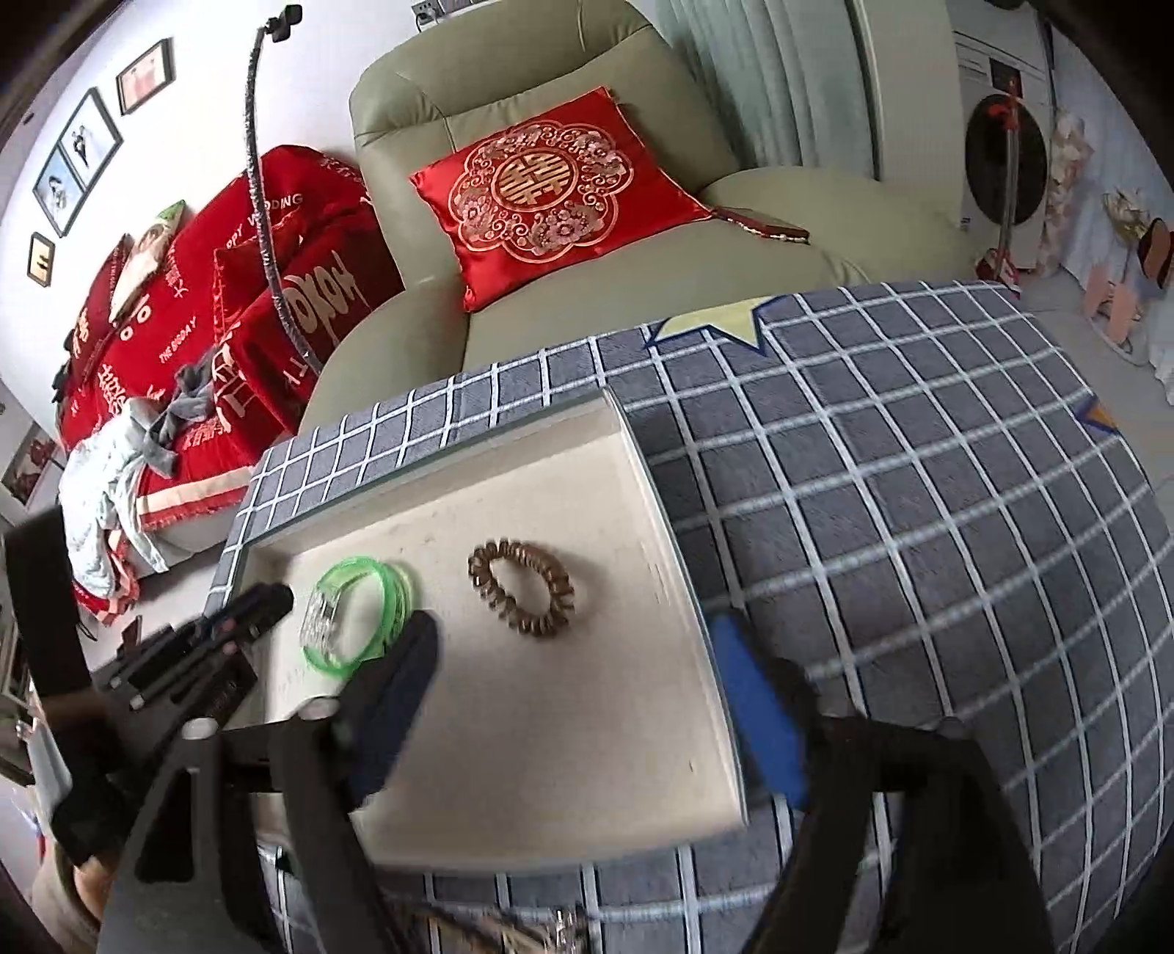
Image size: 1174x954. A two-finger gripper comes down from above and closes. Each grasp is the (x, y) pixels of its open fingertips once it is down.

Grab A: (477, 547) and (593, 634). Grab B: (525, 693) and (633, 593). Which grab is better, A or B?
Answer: A

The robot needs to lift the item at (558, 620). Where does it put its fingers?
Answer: [[483, 629], [573, 547]]

